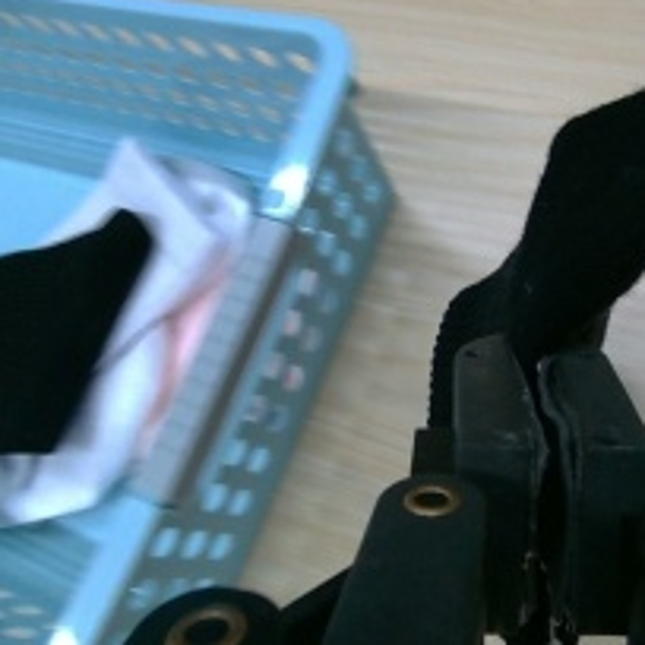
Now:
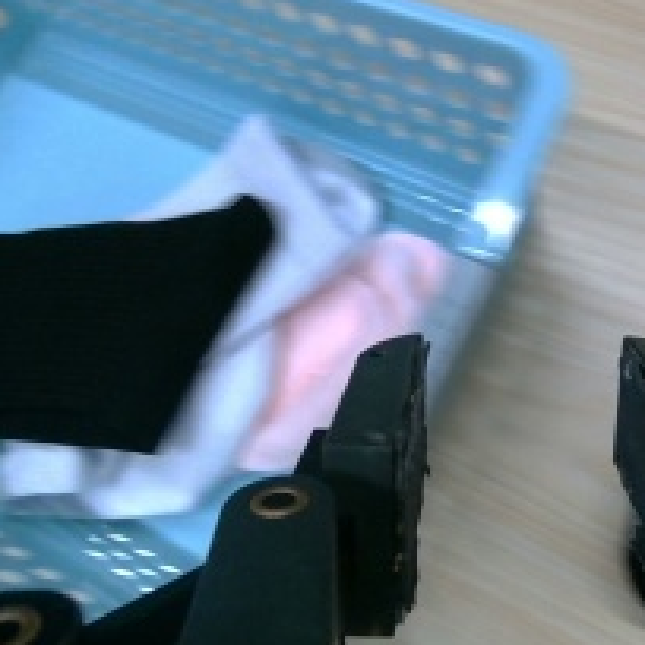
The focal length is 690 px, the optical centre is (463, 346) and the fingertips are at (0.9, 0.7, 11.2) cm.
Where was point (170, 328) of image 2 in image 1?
[56, 336]
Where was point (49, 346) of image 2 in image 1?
out of view
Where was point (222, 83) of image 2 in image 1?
[107, 119]
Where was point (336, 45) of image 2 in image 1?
[178, 61]
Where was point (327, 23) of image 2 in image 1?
[163, 42]
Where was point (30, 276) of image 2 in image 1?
out of view
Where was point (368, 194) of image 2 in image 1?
[242, 196]
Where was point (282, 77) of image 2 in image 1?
[152, 103]
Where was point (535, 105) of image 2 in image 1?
[325, 80]
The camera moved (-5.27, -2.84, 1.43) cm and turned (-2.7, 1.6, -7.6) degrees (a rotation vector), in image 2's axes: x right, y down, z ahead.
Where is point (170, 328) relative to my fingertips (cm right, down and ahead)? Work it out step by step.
Same point in image 1: (56, 336)
Lens distortion: small
Without the rotation = (56, 336) rotated by (2.7, -1.6, 7.6) degrees = (35, 247)
Parallax in x = 35 - 170 = -135 px
Pixels from centre = 35 - 463 = -428 px
Depth = (focal length * move right - pixels from centre * move ahead) / parallax = (690 * (-5.27) - (-428) * 1.43) / (-135) = (-3636.3 - (-612.04)) / (-135) = -3024.26 / (-135) = 22.4 cm
Right of the camera = (x - centre x) * depth / focal length = (170 - 463) * 22.4 / 690 = -9.5 cm
Down from the camera = (y - centre y) * depth / focal length = (328 - 346) * 22.4 / 690 = -0.6 cm
Offset = (right, down, depth) - fingertips = (-9.5, -0.6, 22.4) - (0.9, 0.7, 11.2) = (-10.4, -1.3, 11.2) cm
Between the fingers? no
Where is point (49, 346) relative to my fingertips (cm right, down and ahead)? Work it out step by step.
Same point in image 1: out of view, so can't triangulate
Depth ≈ 23.3 cm
Right of the camera = (x - centre x) * depth / focal length = (49 - 463) * 23.3 / 690 = -14.0 cm
Down from the camera = (y - centre y) * depth / focal length = (346 - 346) * 23.3 / 690 = 0.0 cm
Offset = (right, down, depth) - fingertips = (-14.0, 0.0, 23.3) - (0.9, 0.7, 11.2) = (-14.9, -0.7, 12.1) cm
Between the fingers? no
